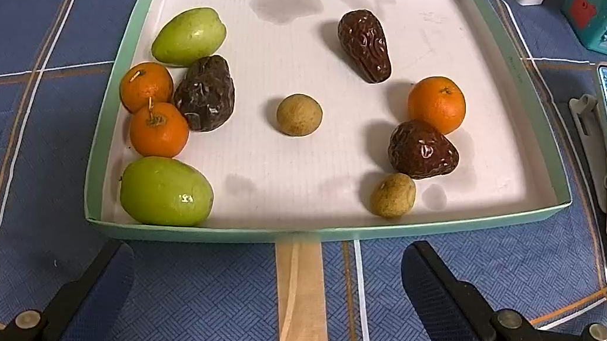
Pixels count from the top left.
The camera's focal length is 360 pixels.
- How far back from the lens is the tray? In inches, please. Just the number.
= 10.3
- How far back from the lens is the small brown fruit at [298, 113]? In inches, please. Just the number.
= 8.3
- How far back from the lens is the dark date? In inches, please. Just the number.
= 8.1
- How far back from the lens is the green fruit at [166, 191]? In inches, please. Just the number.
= 6.9
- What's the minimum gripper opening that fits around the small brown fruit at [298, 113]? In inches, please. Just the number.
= 1.1
